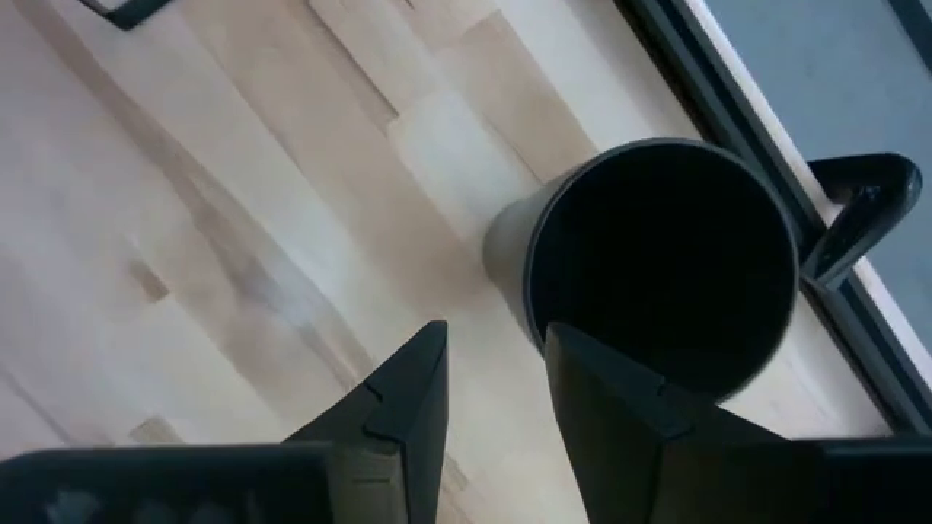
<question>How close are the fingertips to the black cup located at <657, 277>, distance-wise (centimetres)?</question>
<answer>Something like 11.1 cm.</answer>
